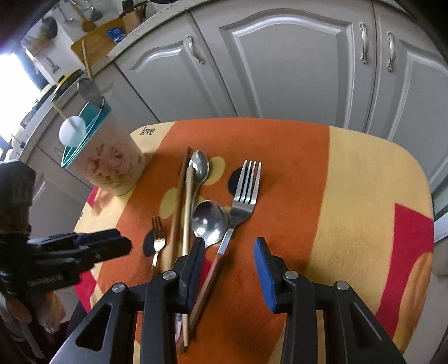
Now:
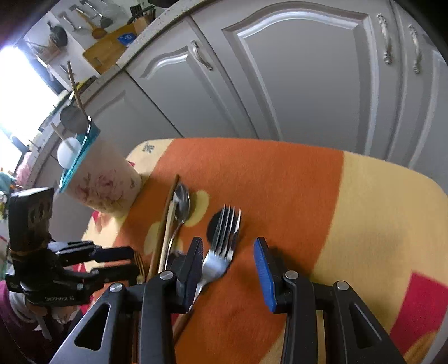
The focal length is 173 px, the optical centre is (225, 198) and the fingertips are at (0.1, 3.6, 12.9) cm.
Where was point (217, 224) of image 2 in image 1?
[239, 177]
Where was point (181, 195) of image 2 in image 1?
[199, 160]
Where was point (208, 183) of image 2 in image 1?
[221, 151]
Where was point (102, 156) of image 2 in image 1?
[115, 130]
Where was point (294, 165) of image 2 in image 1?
[291, 136]
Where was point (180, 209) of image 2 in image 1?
[197, 172]
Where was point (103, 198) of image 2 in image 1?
[112, 171]
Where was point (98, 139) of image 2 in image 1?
[111, 114]
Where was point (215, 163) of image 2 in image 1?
[225, 136]
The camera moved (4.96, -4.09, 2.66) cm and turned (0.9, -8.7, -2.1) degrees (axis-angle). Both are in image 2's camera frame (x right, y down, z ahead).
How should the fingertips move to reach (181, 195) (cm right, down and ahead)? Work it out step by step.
Match in image 1: (199, 160)
Lens distortion: small
With the camera's turn undone = (199, 160) rotated by (-0.9, 8.7, 2.1) degrees = (227, 163)
Disparity in x = 227 - 181 = 46 px
Pixels from centre = 227 - 225 = 2 px
Depth = (focal length * move right - pixels from centre * move ahead) / disparity = (173 * 4.96 - 2 * 2.66) / 46 = (858.08 - 5.32) / 46 = 852.76 / 46 = 18.5 cm
Right of the camera = (x - centre x) * depth / focal length = (181 - 225) * 18.5 / 173 = -4.7 cm
Down from the camera = (y - centre y) * depth / focal length = (195 - 198) * 18.5 / 173 = -0.3 cm
Offset = (right, down, depth) - fingertips = (-4.7, -0.3, 18.5) - (0.1, 3.6, 12.9) = (-4.8, -3.9, 5.6) cm
Is that point where the fingertips would close? no
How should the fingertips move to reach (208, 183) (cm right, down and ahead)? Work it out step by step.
Match in image 1: (221, 151)
Lens distortion: small
With the camera's turn undone = (221, 151) rotated by (-0.9, 8.7, 2.1) degrees = (249, 154)
Disparity in x = 249 - 208 = 41 px
Pixels from centre = 249 - 225 = 24 px
Depth = (focal length * move right - pixels from centre * move ahead) / disparity = (173 * 4.96 - 24 * 2.66) / 41 = (858.08 - 63.84) / 41 = 794.24 / 41 = 19.4 cm
Right of the camera = (x - centre x) * depth / focal length = (208 - 225) * 19.4 / 173 = -1.9 cm
Down from the camera = (y - centre y) * depth / focal length = (183 - 198) * 19.4 / 173 = -1.7 cm
Offset = (right, down, depth) - fingertips = (-1.9, -1.7, 19.4) - (0.1, 3.6, 12.9) = (-2.0, -5.3, 6.5) cm
Is that point where the fingertips would close? no
